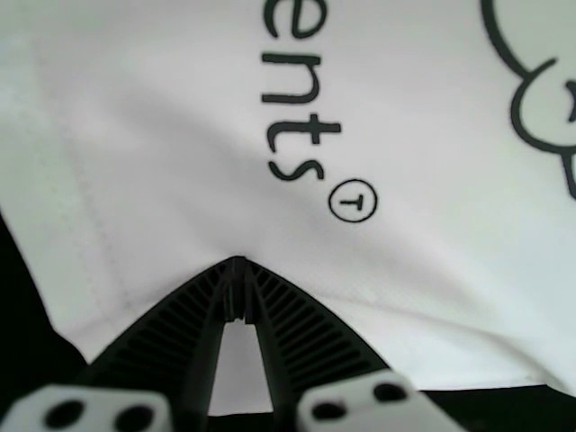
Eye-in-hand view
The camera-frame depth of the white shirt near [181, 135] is 4.8 in.
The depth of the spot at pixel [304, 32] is 4.5 in.
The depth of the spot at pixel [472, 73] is 4.6 in.
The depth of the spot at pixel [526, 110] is 4.5 in.
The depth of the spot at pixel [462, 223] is 5.4 in.
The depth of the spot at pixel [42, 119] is 4.4 in.
